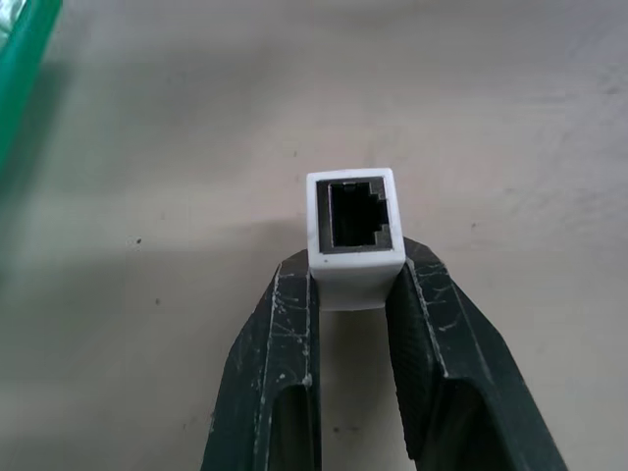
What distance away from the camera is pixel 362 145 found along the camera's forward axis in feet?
0.427

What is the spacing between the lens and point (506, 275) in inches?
4.29

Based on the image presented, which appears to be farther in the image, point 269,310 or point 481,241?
point 481,241

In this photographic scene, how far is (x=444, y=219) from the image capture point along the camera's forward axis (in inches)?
4.61

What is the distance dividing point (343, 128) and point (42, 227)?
102 mm

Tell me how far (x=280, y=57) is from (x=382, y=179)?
87mm

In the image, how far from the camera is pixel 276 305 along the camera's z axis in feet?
0.233

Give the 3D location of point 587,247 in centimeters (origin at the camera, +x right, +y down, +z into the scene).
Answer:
(7.9, 0.4, 11.2)

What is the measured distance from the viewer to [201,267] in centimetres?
11.2

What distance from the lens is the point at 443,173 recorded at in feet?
0.407

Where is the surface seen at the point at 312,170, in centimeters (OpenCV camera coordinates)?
(-0.1, -2.1, 12.7)

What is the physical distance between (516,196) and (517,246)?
0.017 m

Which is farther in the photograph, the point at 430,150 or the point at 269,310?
the point at 430,150

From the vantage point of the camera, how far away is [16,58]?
0.123 m

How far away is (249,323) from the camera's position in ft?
0.225

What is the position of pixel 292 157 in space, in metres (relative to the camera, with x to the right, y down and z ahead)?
(-0.007, -0.026, 0.129)

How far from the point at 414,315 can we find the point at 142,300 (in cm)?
7.6

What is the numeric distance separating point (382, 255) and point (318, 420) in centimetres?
3.2

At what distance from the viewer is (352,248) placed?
0.078 m
